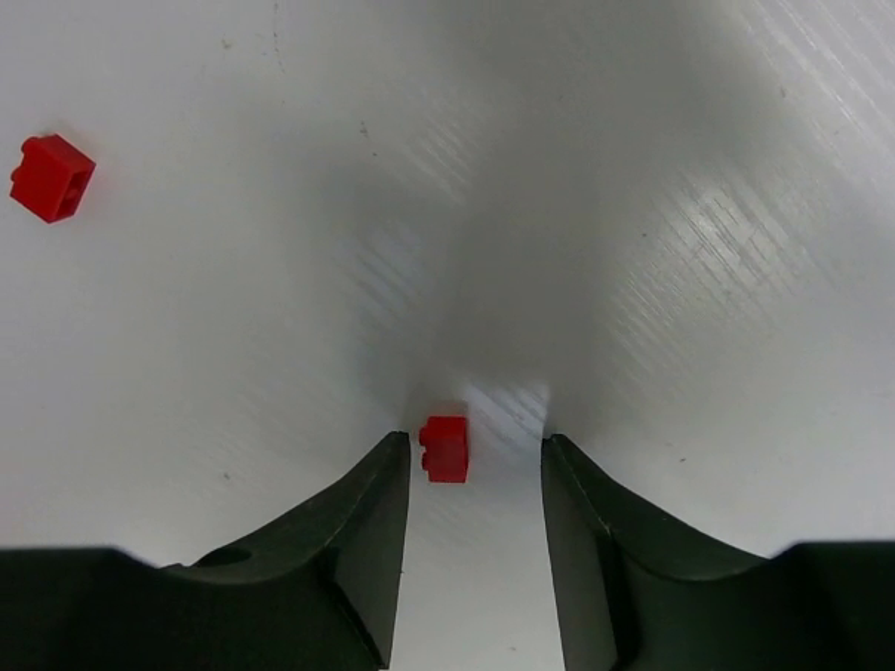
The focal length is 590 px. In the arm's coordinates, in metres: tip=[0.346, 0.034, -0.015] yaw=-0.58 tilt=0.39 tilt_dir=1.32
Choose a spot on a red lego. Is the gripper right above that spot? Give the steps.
Red lego: pixel (51, 178)
Where the gripper would land: (474, 445)
Offset right in the picture ~ -0.091 m
Offset up in the picture ~ 0.066 m
Picture right, in the arm's axes = (cos(yaw), sin(yaw)) = (cos(-0.58), sin(-0.58)) = (0.836, -0.548)
Picture up, in the arm's axes = (-sin(yaw), cos(yaw)) = (0.548, 0.836)
Move = offset right * picture right + offset up * picture up = -0.091 * (0.836, -0.548) + 0.066 * (0.548, 0.836) = (-0.040, 0.105) m
Target = tip + move = (0.346, 0.034) + (-0.040, 0.105) = (0.306, 0.139) m
Length of the move = sqrt((-0.040)**2 + 0.105**2) = 0.112 m
Lined up (within 0.02 m)? 0.112 >= 0.02, so no
